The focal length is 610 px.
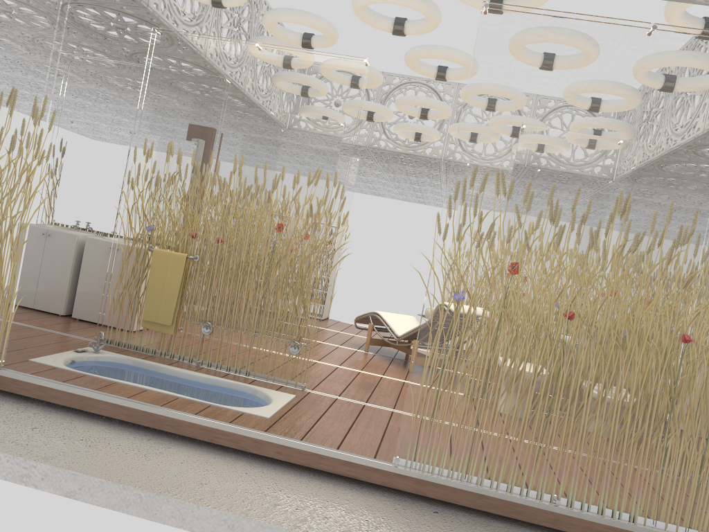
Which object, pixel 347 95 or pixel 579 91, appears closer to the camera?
pixel 579 91

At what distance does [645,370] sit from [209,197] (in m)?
3.34

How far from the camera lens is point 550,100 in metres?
3.29

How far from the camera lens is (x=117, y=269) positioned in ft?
16.4

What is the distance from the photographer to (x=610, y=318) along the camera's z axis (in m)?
3.24

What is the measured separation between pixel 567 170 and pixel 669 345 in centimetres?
105

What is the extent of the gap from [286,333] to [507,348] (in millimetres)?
2004

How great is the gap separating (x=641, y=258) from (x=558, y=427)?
993mm

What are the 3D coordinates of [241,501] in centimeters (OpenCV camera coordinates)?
(-55, 115, 299)

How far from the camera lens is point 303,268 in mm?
4769

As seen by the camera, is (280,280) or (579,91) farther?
(280,280)

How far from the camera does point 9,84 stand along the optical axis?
12.4 feet

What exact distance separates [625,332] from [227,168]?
3.14 m

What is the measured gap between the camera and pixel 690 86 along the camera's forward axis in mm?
3186

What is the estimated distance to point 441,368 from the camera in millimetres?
3368

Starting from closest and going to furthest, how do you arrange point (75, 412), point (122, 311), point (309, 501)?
point (309, 501)
point (75, 412)
point (122, 311)

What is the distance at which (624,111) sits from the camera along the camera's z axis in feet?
10.6

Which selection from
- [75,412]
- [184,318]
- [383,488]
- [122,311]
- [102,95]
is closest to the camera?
[383,488]

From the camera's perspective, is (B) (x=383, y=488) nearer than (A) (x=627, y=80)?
No

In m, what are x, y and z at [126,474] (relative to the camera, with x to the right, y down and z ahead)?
(-1.13, 1.03, 3.05)

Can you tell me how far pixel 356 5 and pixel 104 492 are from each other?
379 centimetres

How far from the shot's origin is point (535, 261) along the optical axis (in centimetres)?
330

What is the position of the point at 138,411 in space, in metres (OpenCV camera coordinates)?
(-1.29, 0.86, 3.65)
